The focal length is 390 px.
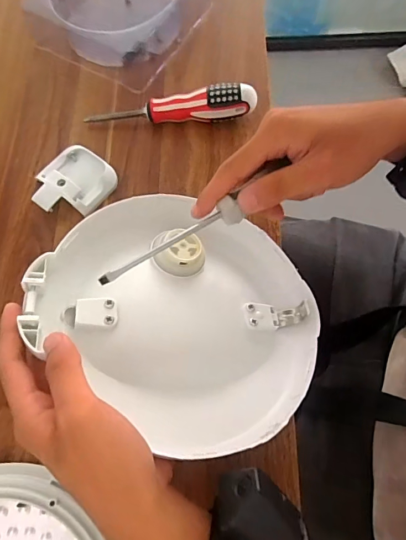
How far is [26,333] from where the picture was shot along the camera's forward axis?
0.246 m

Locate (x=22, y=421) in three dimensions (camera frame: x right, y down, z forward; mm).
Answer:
(-102, 85, 219)

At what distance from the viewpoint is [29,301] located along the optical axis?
0.847ft

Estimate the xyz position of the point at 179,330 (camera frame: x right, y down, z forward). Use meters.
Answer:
(-0.019, 0.048, 0.309)

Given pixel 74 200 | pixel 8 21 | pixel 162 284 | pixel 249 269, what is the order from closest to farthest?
1. pixel 162 284
2. pixel 249 269
3. pixel 74 200
4. pixel 8 21

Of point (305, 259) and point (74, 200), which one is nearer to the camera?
point (74, 200)

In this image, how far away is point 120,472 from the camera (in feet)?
0.661

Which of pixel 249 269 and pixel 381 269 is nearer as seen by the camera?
pixel 249 269

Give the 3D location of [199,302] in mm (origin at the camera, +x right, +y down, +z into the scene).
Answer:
(-3, 27, 322)

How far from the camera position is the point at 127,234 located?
1.071ft

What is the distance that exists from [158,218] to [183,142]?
0.130 m

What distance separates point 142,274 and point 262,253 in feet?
0.360

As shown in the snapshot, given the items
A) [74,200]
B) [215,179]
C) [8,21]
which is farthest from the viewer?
[8,21]

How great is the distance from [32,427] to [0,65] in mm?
464

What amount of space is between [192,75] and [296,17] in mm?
1161

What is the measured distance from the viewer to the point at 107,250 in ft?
1.040

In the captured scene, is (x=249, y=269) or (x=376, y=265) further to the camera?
(x=376, y=265)

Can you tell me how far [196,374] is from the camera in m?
0.298

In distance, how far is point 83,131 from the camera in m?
0.443

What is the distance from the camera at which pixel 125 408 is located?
0.269m

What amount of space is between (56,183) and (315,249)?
0.337m

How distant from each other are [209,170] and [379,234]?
0.283m

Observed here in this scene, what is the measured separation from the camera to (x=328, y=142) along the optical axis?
25.6 cm
